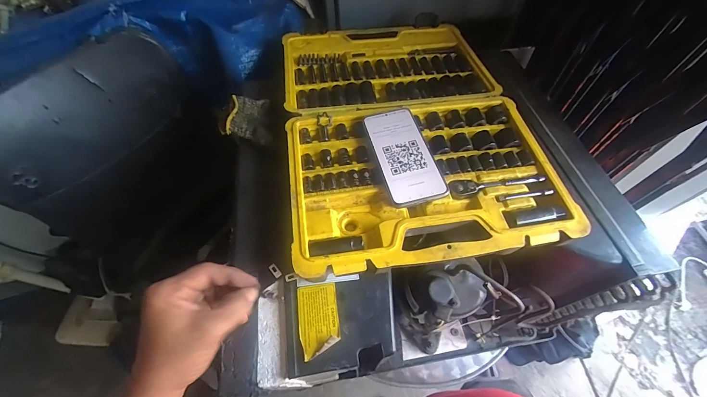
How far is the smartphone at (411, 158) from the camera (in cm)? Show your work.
Opposite edges: (386, 111), (423, 202)
Actual size parallel to the image plane ~ 13.5 cm
Size in the image = sqrt((423 - 386)**2 + (202 - 111)**2) = 98 px
Focal length ~ 300 px
Depth = focal length * actual size / size in the image = 300 * 13.5 / 98 = 41.3 cm
